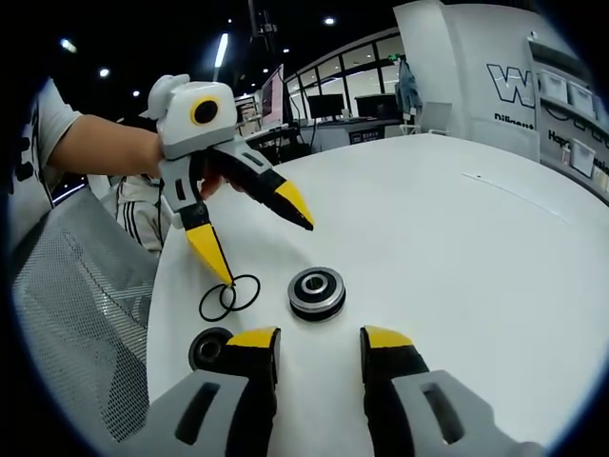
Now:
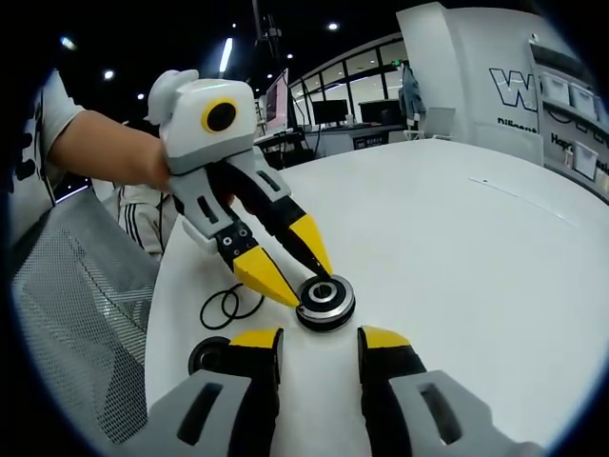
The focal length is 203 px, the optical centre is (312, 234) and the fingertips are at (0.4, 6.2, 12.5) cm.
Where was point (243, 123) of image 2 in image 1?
[224, 117]
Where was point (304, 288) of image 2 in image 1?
[296, 280]
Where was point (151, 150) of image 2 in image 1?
[149, 143]
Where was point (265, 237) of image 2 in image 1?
[257, 228]
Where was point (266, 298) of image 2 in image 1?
[262, 290]
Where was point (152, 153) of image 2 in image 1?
[150, 145]
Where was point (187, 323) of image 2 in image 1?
[186, 316]
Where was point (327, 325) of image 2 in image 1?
[320, 315]
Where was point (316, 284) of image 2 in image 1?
[308, 276]
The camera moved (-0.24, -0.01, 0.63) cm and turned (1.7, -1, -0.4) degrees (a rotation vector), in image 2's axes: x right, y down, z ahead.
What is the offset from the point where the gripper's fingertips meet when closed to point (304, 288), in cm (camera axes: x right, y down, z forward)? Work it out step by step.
In image 1: (296, 280)
Lens distortion: small
Without the rotation = (296, 280) rotated by (-1.7, 1, 0.4) degrees = (299, 286)
Parallax in x = 299 − 304 = -5 px, too small to triangulate
Depth by eye ≈ 14.3 cm
Right of the camera = (x − centre x) × depth ÷ focal length = (304 − 312) × 14.3 ÷ 203 = -0.6 cm
Down from the camera = (y − centre y) × depth ÷ focal length = (288 − 234) × 14.3 ÷ 203 = 3.8 cm
Offset = (right, down, depth) − fingertips = (-0.6, 3.8, 14.3) − (0.4, 6.2, 12.5) = (-1.0, -2.4, 1.8) cm
Between the fingers? no
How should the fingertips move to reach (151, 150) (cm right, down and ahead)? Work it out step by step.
In image 1: (149, 143)
Lens distortion: too large to triangulate
Depth by eye ≈ 13.1 cm
Right of the camera ≈ -14.9 cm
Down from the camera ≈ -7.7 cm
Offset = (right, down, depth) − fingertips = (-14.9, -7.7, 13.1) − (0.4, 6.2, 12.5) = (-15.3, -13.9, 0.6) cm
Between the fingers? no
